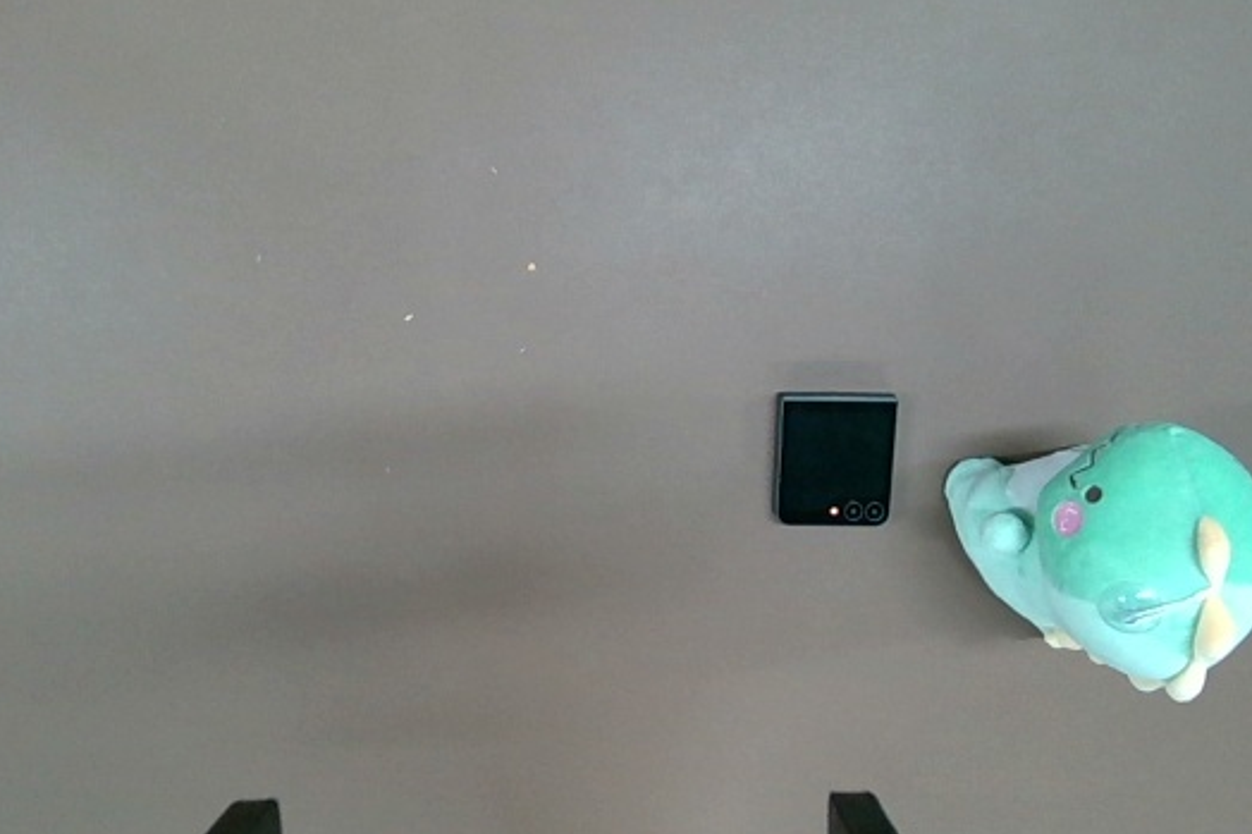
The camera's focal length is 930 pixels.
1. Which side of the green plush dinosaur do I nudge, left or right, so it ends up closer to the middle of the image?
A. left
B. right
B
2. Between the green plush dinosaur and the image centre, which has the smaller pixel x-coordinate, the centre or the object?
A. the centre
B. the object
A
